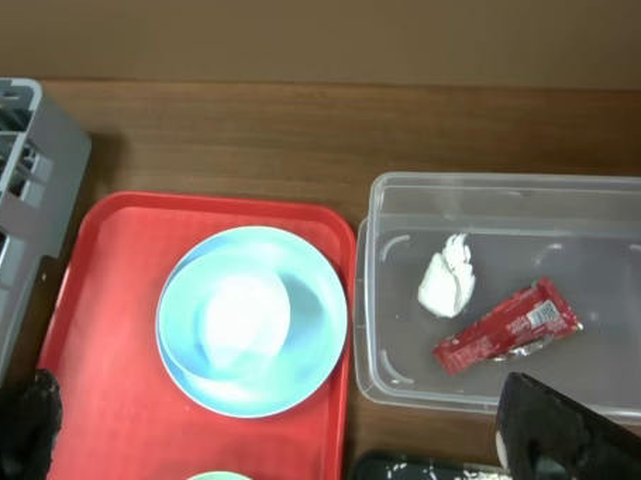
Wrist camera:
How much more forward travel do the fingers need to be level with the red wrapper? -> Roughly 274 mm.
How much more forward travel do the fingers need to be level with the round light blue plate at (259, 396)? -> Roughly 248 mm.
How much more forward travel do the fingers need to be level with the red tray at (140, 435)? -> Roughly 231 mm.
how much do i slide the jaws over and up or down so they're lined up on the red tray -> 131 mm to the left, 283 mm down.
The round light blue plate at (259, 396) is to the right of the end effector, true? Answer yes or no. -> No.
